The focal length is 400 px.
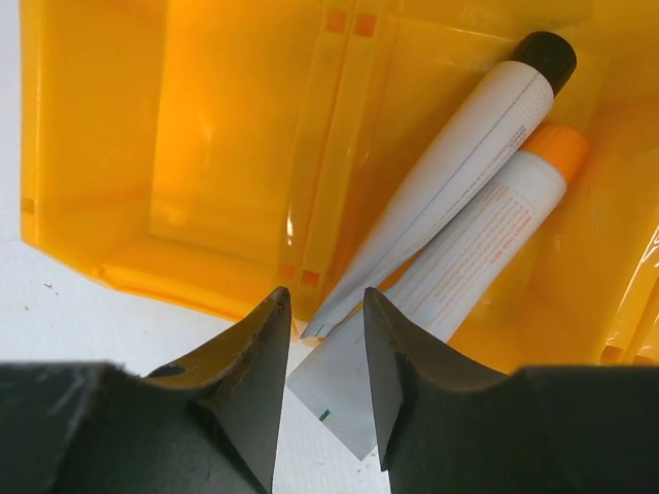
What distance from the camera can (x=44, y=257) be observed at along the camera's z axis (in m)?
0.26

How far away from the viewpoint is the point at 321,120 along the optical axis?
0.14m

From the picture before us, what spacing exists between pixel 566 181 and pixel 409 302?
0.281 feet

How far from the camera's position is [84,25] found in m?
0.16

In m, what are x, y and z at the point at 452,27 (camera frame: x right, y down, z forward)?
(0.057, -0.104, 0.185)

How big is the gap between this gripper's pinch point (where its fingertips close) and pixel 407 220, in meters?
0.04

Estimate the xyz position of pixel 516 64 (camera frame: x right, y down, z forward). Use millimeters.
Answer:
(76, -76, 162)

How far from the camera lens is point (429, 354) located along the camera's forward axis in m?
0.09

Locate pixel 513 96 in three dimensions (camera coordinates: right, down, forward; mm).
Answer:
(73, -62, 160)

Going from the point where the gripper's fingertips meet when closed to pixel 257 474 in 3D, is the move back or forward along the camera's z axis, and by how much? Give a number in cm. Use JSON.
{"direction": "back", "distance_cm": 6.8}

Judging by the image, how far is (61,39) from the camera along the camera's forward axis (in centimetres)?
15.3

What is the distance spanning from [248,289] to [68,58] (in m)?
0.12

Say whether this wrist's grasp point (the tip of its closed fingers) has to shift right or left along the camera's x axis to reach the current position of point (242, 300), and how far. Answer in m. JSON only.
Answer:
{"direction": "left", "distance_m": 0.043}

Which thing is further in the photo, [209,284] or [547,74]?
[209,284]

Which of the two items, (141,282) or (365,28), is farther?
(141,282)

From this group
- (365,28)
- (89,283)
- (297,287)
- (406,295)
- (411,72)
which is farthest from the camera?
(89,283)

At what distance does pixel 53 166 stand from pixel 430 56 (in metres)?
0.17

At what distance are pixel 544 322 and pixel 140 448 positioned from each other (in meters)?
0.19

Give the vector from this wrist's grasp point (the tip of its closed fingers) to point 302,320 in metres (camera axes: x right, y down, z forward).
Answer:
(-0.010, 0.010, 0.007)

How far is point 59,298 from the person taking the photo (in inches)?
10.59

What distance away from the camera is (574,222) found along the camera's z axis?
17.4cm

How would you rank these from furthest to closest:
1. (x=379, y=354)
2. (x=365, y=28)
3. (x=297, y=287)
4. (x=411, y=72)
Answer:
1. (x=411, y=72)
2. (x=297, y=287)
3. (x=365, y=28)
4. (x=379, y=354)

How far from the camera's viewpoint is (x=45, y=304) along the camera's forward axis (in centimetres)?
27.2

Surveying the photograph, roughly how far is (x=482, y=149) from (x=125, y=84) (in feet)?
0.55

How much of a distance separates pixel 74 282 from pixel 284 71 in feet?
0.64

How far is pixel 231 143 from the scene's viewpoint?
21.9 centimetres
